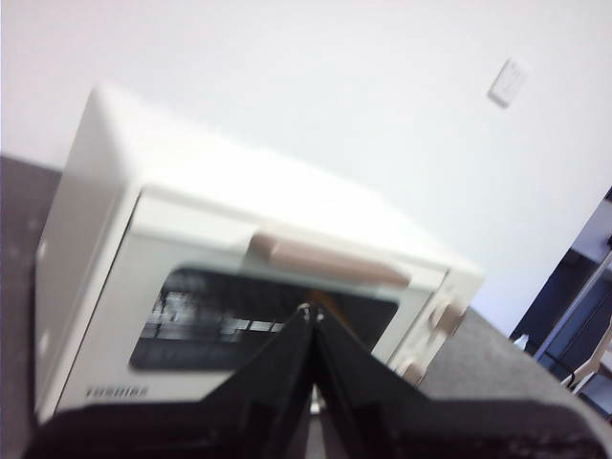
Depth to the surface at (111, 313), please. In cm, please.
26.2 centimetres
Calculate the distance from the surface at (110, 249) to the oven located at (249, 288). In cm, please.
9.6 centimetres
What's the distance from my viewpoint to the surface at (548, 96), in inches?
43.6 inches
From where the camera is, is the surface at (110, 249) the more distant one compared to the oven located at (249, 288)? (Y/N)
N
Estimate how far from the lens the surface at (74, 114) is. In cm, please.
65.4 centimetres
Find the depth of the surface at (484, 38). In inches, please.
36.2 inches
